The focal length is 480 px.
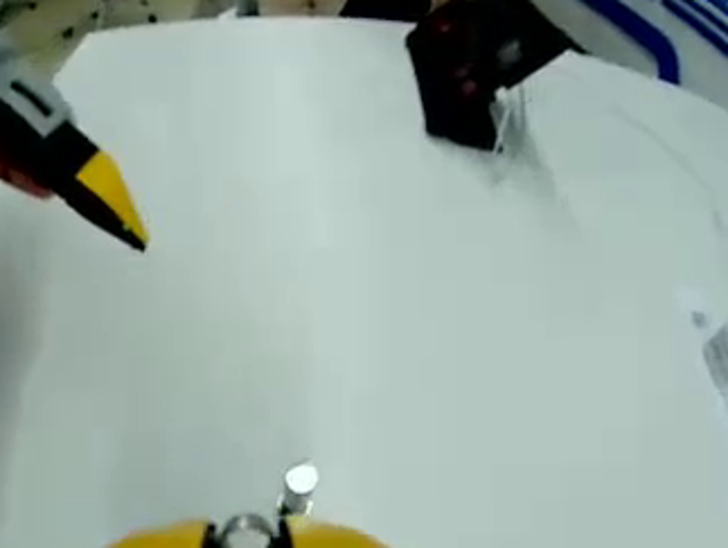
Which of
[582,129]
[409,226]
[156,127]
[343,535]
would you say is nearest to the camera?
[343,535]

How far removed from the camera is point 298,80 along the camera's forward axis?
1.448 ft

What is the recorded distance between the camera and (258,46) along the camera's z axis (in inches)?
19.13

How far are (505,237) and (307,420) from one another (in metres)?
0.197

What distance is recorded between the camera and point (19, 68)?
15.7 centimetres

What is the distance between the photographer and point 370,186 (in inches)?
13.69

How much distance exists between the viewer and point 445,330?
0.277 meters

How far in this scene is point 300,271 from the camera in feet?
0.941

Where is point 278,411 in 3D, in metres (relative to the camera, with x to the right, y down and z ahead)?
(-0.042, 0.069, 0.229)

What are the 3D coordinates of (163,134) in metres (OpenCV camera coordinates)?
(-0.163, -0.120, 0.360)

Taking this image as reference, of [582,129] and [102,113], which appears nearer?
[102,113]

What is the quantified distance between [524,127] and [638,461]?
321 millimetres

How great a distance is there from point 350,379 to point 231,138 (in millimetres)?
227

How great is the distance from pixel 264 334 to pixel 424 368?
91 mm

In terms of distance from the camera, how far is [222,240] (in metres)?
0.294

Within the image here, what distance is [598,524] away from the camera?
0.214 metres

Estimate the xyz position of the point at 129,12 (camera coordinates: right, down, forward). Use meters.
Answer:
(-1.299, -1.616, 2.279)

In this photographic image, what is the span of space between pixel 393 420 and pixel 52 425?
0.179 meters

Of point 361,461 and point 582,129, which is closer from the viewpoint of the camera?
point 361,461

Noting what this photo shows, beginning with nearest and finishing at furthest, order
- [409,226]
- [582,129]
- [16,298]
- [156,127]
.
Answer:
[16,298] < [409,226] < [156,127] < [582,129]

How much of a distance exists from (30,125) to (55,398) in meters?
0.145

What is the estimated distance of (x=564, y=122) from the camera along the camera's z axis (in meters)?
0.473

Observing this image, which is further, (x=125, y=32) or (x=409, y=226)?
(x=125, y=32)
